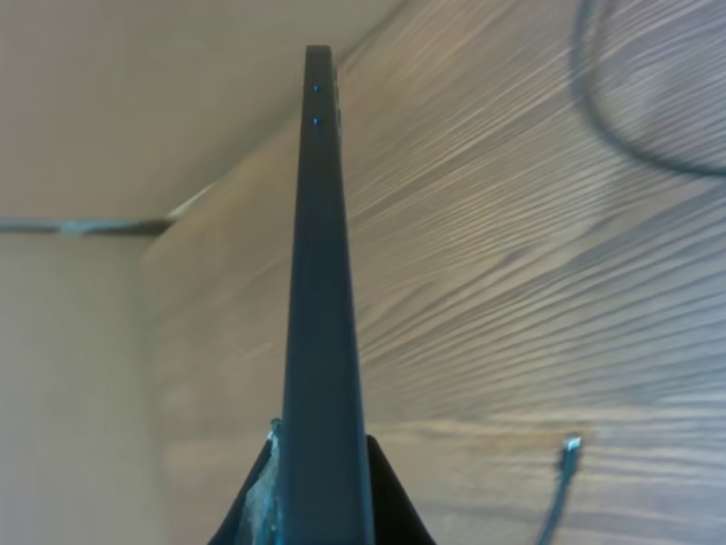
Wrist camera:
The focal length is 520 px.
Who's closer to the camera, the point at 551,147 or the point at 73,415?
the point at 551,147
The point at 540,28 is how far from the point at 352,95? Report lengths in mm. Roughly is fine.
207 mm
Looking at this photo, what's the depth of the point at 47,135? Report lengths in mm. Roughly is fine.
565 mm
Depth-wise, the point at 352,95 or the point at 511,447: which comes first?
the point at 511,447
Report the point-to-point distance between the point at 47,135 and the point at 511,447. Report lengths in mm. Roughly is fine.
573 mm
When you look at this photo, can you tell me which of the two, the point at 455,283 or the point at 540,28, is positioned farther away from the camera that took it?
the point at 455,283
